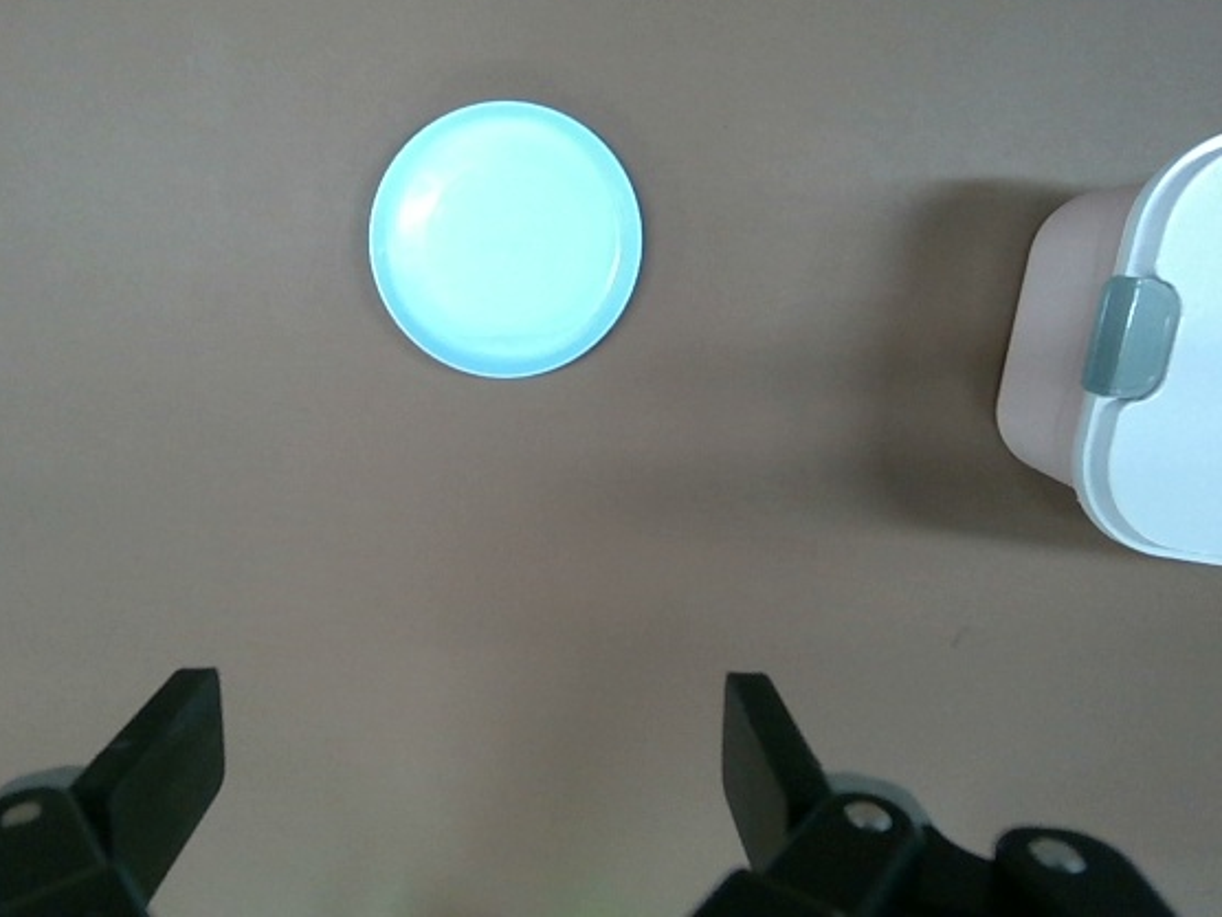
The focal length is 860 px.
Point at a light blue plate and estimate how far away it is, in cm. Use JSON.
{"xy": [506, 214], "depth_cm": 59.2}
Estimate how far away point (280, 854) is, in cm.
68.1
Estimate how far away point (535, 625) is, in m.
0.649
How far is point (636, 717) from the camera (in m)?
0.662
